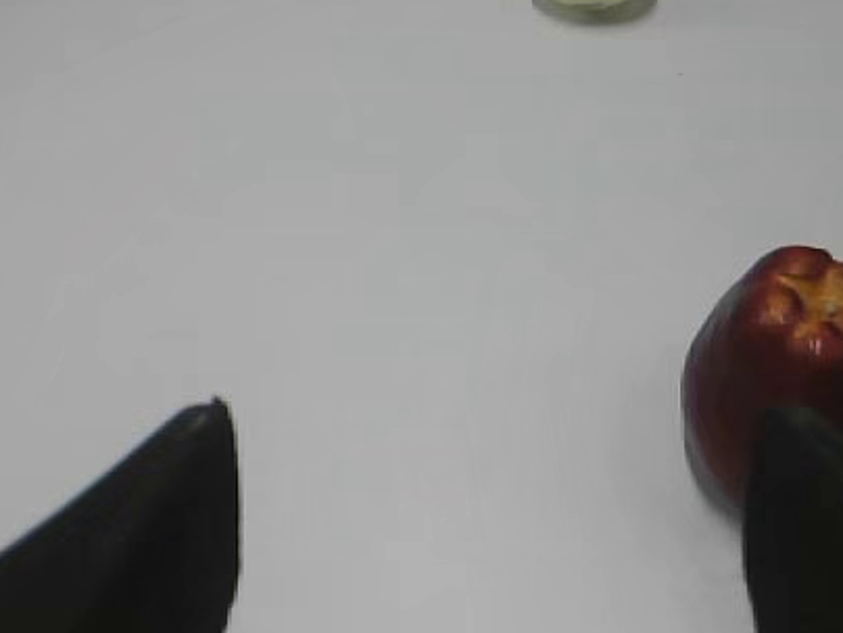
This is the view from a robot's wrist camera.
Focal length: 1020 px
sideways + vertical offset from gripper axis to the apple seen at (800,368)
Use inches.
3.5in right, then 2.8in down
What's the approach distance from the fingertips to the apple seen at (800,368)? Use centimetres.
14.7cm
